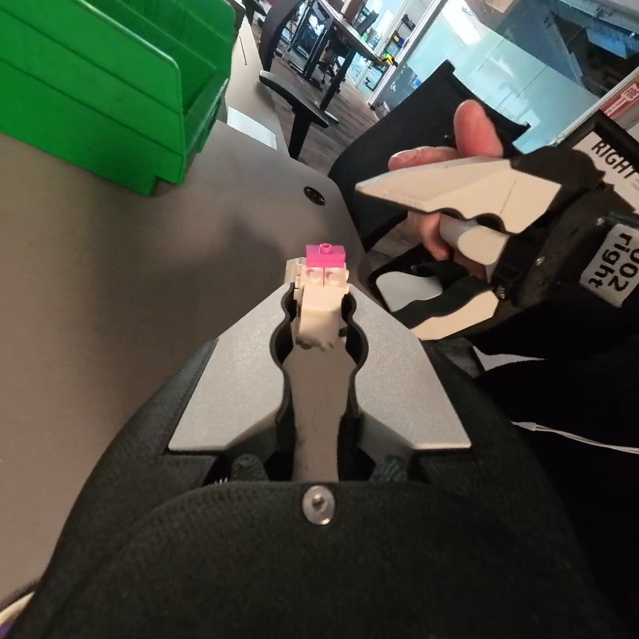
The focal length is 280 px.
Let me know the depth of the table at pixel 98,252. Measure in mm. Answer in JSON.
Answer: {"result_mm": 178}
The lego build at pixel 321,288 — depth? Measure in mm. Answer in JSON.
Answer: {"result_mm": 115}
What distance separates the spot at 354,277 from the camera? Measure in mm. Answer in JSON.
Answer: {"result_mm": 332}
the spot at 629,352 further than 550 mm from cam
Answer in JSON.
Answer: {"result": false}
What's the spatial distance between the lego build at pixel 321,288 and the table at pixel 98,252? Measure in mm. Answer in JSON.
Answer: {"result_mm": 157}
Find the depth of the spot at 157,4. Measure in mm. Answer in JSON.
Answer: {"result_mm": 262}
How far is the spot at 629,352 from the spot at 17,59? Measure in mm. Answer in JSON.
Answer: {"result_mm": 479}
